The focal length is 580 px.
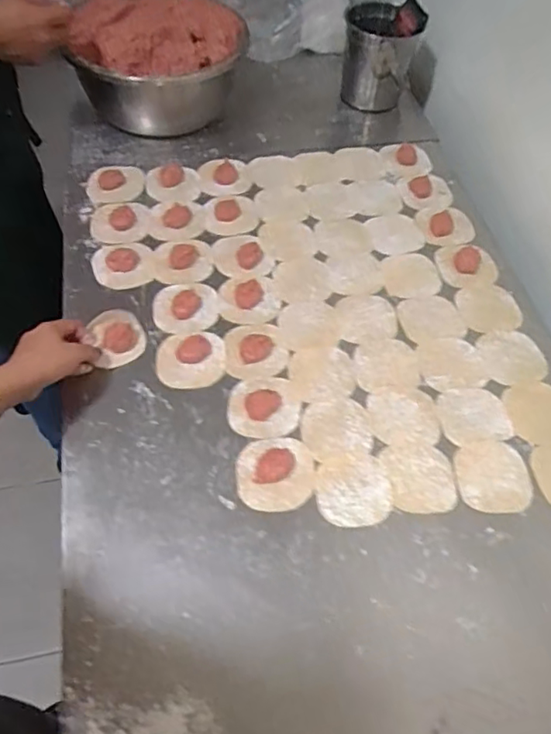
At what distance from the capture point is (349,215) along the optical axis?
2.743ft

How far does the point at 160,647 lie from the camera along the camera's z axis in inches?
19.96

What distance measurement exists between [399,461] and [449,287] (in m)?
0.27

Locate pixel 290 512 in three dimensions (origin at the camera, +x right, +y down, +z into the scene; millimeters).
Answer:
(15, 146, 581)

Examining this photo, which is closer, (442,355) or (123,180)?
(442,355)

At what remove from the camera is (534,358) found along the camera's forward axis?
2.317ft

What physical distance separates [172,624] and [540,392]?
477 mm

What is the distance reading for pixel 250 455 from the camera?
0.61m

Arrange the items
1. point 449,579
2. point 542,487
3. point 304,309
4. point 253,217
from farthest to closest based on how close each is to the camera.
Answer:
point 253,217 > point 304,309 > point 542,487 > point 449,579

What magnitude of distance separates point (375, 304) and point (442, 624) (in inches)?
15.14

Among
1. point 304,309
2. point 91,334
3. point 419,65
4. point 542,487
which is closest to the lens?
point 542,487

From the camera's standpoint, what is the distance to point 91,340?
26.49 inches

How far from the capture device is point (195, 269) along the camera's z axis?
761 millimetres

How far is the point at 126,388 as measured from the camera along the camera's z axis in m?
0.65

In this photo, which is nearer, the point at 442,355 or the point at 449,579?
the point at 449,579

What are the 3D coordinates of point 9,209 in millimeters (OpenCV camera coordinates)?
(-418, -248, 913)

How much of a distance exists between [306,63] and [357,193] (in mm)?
366

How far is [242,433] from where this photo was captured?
2.061 feet

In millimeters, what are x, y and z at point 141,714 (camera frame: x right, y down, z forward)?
(-111, 287, 479)

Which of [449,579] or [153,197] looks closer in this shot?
[449,579]

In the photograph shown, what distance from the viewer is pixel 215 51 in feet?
2.96

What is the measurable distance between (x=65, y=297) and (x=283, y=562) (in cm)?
42.7

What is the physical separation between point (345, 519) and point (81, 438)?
291mm
